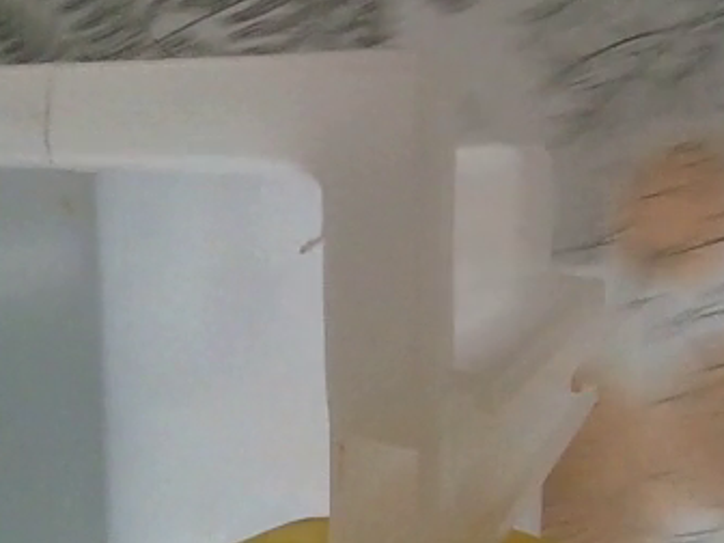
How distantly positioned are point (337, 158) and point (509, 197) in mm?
80

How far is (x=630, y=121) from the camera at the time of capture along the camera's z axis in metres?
0.137

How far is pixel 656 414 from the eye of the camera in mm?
142

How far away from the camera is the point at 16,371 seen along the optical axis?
0.557ft

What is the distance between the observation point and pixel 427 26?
150 millimetres

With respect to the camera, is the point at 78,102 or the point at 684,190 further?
the point at 684,190

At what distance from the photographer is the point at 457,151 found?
0.481 ft

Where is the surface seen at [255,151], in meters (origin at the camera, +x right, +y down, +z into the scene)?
(-0.009, -0.010, 0.071)

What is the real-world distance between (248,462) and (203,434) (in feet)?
0.040

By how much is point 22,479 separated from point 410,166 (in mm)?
141

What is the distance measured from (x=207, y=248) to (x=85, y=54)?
0.180 feet

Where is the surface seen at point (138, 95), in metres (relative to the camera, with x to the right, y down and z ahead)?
(-0.021, -0.016, 0.077)

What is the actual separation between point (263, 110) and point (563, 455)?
0.103m

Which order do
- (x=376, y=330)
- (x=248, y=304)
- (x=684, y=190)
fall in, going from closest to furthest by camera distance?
(x=376, y=330)
(x=684, y=190)
(x=248, y=304)

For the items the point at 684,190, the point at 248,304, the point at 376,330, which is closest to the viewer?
the point at 376,330

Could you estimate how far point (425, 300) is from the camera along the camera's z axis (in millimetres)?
67

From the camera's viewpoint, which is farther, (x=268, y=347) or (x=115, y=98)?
(x=268, y=347)

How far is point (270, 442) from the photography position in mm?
175

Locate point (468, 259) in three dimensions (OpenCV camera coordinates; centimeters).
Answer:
(1.8, -0.2, 14.5)

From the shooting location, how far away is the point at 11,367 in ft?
0.553

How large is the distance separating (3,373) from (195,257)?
44mm

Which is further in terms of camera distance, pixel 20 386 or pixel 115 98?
pixel 20 386

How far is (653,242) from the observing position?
0.138 m
